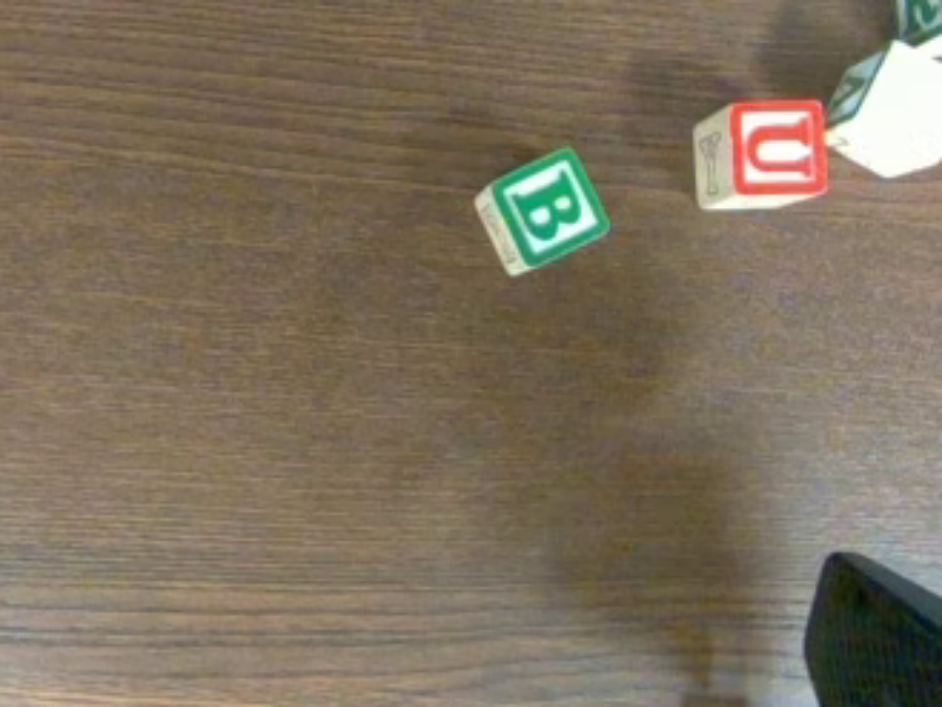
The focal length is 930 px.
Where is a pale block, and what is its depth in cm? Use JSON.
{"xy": [903, 98], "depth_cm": 29.6}
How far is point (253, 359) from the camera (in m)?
0.32
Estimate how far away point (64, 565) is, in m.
0.31
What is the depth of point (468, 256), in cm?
32.1
